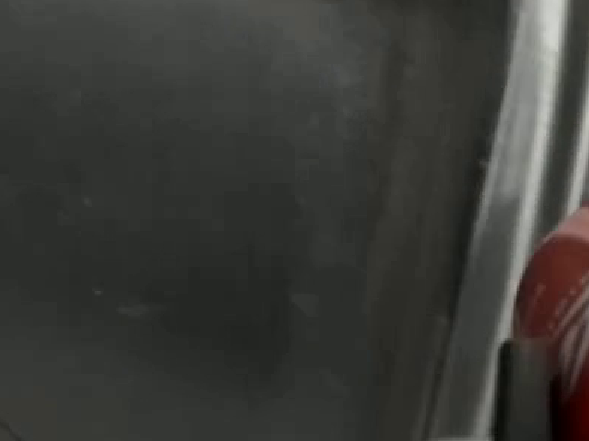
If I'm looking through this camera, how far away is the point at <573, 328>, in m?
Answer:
0.164
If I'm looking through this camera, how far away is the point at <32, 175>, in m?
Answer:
0.412
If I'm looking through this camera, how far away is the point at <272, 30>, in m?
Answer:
0.387
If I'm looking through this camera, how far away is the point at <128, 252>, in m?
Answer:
0.414
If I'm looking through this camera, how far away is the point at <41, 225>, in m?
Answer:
0.416
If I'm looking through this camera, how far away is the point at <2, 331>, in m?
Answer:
0.430
